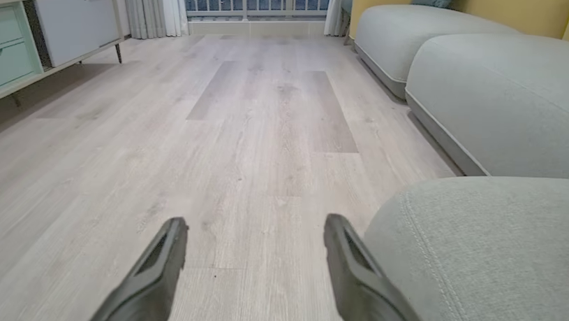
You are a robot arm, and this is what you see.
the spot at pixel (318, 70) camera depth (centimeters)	243.0
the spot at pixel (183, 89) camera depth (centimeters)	205.1
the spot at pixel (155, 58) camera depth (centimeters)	277.6
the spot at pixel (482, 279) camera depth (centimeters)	32.5
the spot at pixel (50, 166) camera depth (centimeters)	119.5
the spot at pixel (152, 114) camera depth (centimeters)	167.9
